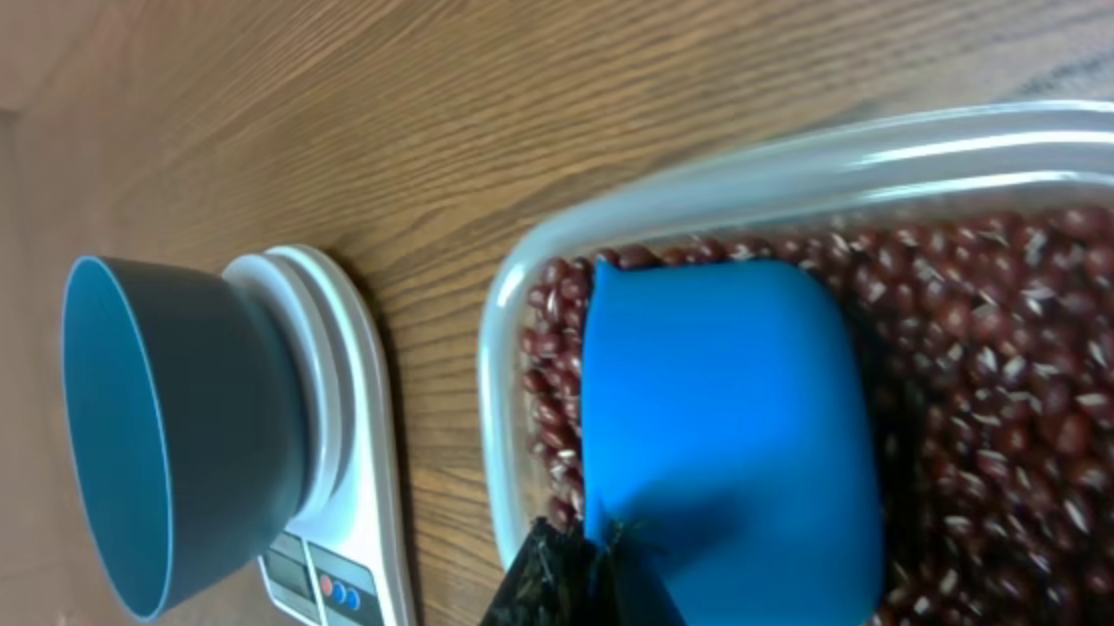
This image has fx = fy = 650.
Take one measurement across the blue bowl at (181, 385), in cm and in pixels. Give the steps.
Actual size: about 13.9 cm
Edge pixels: (160, 266), (213, 582)
Apparent size = sqrt((213 - 160)^2 + (582 - 266)^2) = 320 px
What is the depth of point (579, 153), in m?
0.236
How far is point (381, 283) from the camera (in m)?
0.325
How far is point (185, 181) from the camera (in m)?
0.483
